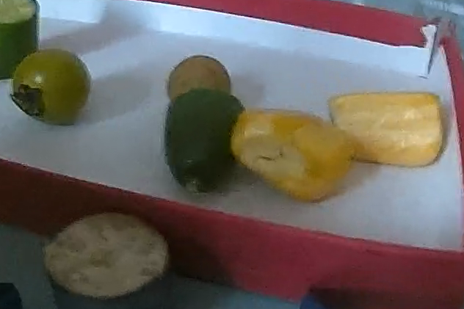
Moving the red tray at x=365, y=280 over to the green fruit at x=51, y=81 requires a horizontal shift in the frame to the left.
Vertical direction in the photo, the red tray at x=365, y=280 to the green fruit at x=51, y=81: up.
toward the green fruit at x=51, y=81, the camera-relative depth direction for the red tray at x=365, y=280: farther
